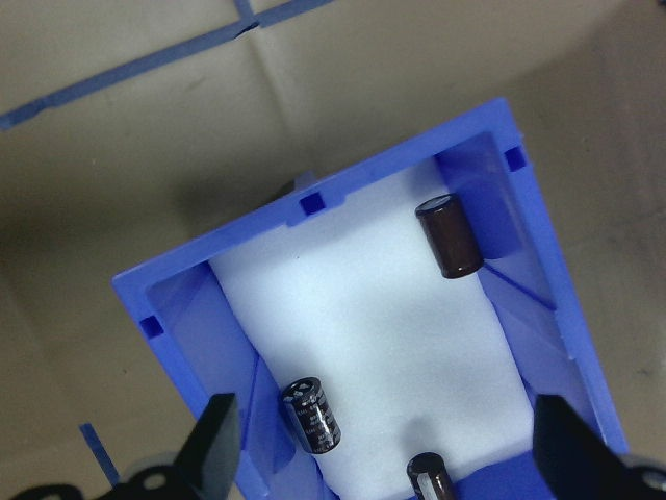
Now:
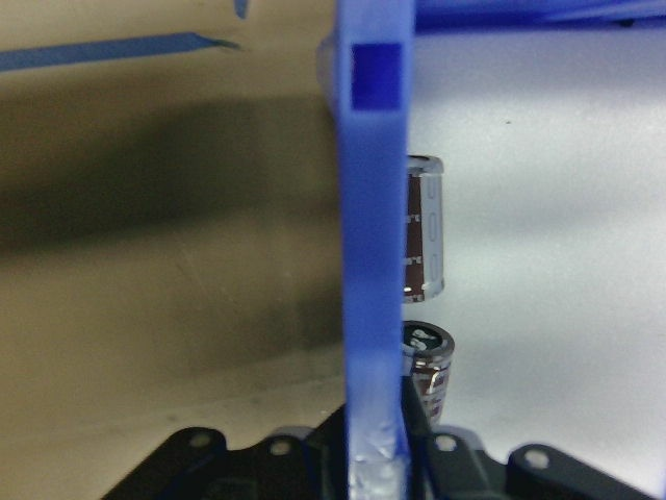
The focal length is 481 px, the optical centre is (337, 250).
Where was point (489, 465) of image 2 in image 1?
on the gripper
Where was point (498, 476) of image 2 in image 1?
on the gripper
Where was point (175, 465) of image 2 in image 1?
on the gripper
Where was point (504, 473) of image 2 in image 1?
on the gripper
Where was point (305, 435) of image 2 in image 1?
on the gripper
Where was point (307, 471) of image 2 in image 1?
on the gripper
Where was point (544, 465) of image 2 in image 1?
on the gripper
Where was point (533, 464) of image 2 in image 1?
on the gripper
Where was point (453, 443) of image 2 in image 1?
on the gripper
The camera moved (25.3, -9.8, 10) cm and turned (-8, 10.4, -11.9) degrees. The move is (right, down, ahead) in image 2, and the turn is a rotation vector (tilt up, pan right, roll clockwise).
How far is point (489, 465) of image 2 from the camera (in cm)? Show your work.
In image 1: it moves with the camera, so can't triangulate
Depth by eye ≈ 10.6 cm
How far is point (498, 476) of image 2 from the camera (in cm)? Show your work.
In image 1: it moves with the camera, so can't triangulate
Depth by eye ≈ 10.1 cm
